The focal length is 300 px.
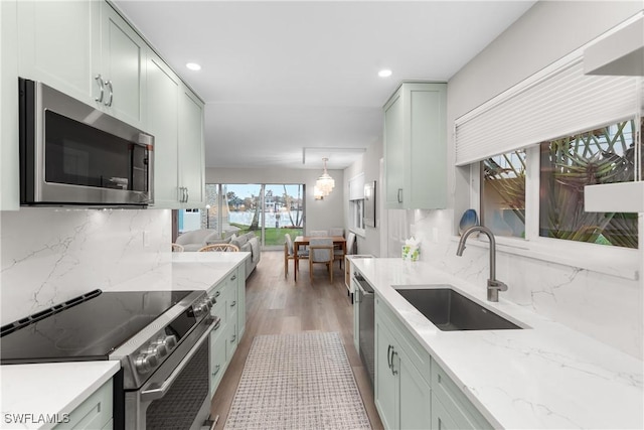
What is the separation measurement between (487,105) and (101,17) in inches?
84.6

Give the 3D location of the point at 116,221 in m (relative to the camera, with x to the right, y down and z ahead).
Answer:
(-1.35, 0.04, 1.96)

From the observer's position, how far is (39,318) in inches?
51.9

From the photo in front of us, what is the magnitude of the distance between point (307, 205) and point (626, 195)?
828 cm

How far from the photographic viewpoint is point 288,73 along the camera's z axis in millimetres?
2266

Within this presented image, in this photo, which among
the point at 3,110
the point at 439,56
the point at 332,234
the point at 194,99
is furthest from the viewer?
the point at 332,234

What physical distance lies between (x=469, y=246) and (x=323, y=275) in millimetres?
4324

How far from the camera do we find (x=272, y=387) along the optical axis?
2363 millimetres

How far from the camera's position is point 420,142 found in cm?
238

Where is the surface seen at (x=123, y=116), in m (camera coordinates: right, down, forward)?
(-1.06, -0.52, 1.58)

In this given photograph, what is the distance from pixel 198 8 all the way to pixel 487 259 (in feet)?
7.05

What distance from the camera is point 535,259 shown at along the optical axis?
1463 mm

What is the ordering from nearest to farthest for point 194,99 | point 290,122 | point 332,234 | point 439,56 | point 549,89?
point 549,89 → point 439,56 → point 194,99 → point 290,122 → point 332,234

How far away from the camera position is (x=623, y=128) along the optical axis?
117 cm

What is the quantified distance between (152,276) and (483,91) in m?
2.63

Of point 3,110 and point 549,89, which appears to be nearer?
point 3,110

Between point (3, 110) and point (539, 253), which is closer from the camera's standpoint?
point (3, 110)

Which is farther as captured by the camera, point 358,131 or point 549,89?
point 358,131

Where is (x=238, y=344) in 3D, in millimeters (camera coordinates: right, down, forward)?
(-850, 1329, 3051)

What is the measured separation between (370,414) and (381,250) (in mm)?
2797

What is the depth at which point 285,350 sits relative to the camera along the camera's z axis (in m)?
2.95

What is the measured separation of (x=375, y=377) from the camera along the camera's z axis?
2.01 meters

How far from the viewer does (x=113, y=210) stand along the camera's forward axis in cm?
192
